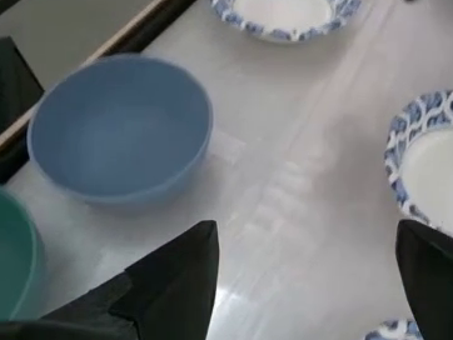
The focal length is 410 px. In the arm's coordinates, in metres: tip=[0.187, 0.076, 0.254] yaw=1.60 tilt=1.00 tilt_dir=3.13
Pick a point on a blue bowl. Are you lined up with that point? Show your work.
Blue bowl: pixel (123, 120)
Going straight down, the gripper lands: below the image
Gap right in the image: about -0.146 m
Gap up in the image: about 0.233 m
Image right, in the arm's axes = (cos(yaw), sin(yaw)) = (cos(1.60), sin(1.60)) = (-0.029, 1.000)
Image up, in the arm's axes = (-sin(yaw), cos(yaw)) = (-1.000, -0.029)
Move = gap right * image right + gap up * image up = -0.146 * (-0.029, 1.000) + 0.233 * (-1.000, -0.029) = (-0.229, -0.153) m
Goal = tip + move = (0.187, 0.076) + (-0.229, -0.153) = (-0.042, -0.077) m
Distance to move = sqrt((-0.229)^2 + (-0.153)^2) = 0.275 m
Lined up (within 0.02 m)? 0.275 >= 0.02, so no
